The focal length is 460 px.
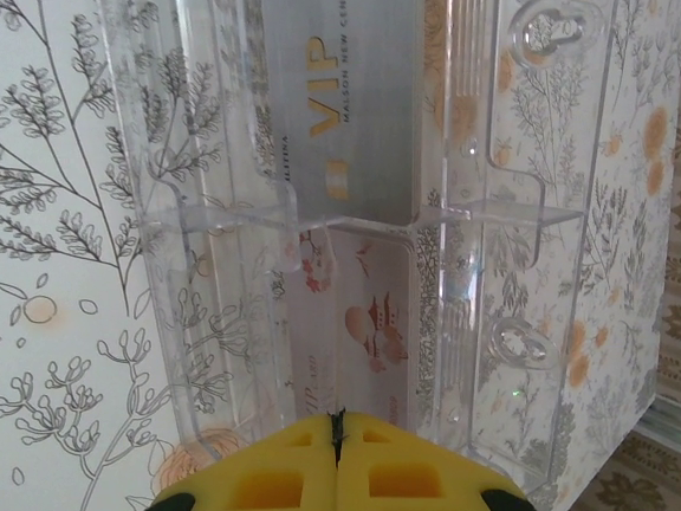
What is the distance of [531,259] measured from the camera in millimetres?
307

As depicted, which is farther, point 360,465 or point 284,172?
point 284,172

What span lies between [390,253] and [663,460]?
2.043 feet

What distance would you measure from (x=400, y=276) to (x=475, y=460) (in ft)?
0.842

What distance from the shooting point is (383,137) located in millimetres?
121

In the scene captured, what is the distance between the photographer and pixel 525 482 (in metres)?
0.388

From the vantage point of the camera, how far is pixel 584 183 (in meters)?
0.326

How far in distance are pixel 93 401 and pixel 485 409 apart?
0.253 meters

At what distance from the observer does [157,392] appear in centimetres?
17.2

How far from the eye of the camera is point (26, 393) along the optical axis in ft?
0.477

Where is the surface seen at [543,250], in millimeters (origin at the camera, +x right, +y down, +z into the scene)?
(136, -4, 313)

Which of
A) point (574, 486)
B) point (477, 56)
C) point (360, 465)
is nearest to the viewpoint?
point (360, 465)

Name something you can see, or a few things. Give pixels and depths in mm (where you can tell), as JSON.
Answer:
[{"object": "clear tray", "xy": [504, 368]}, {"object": "VIP card", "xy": [351, 96], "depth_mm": 124}]

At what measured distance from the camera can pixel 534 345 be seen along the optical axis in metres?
0.339

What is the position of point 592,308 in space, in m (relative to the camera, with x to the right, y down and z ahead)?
(0.209, 0.044, 0.384)

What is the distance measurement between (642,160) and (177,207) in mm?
370

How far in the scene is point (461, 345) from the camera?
28.2 centimetres

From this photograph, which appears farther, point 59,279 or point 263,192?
point 263,192
